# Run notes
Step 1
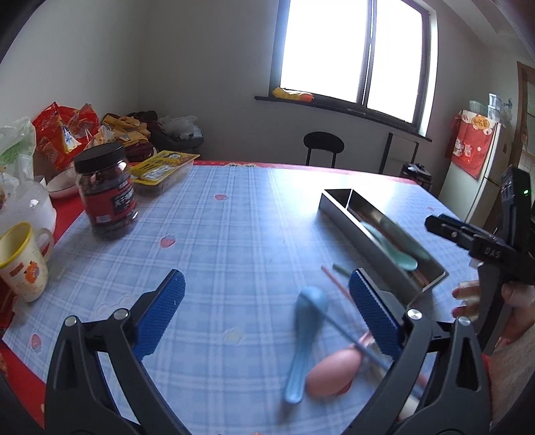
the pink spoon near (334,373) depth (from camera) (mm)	135
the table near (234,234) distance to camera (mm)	322
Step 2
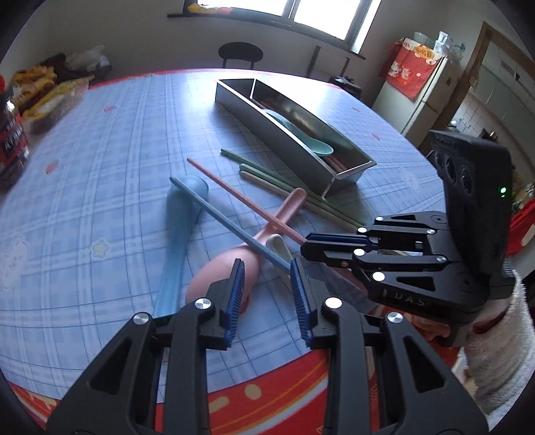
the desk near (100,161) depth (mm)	181
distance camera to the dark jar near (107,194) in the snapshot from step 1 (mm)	236
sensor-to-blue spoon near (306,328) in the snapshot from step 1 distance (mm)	186
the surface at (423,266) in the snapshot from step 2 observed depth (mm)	101
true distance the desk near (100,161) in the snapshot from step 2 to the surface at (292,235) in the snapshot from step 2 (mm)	235
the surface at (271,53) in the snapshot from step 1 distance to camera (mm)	984
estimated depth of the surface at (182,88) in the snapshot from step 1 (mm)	1014
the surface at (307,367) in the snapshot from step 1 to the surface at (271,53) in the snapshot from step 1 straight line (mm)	1407
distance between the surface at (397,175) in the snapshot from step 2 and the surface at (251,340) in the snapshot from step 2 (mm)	360
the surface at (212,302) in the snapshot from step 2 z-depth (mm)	78
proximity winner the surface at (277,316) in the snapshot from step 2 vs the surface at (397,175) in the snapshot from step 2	surface at (277,316) in the snapshot from step 2
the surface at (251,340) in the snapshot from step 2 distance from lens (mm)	123
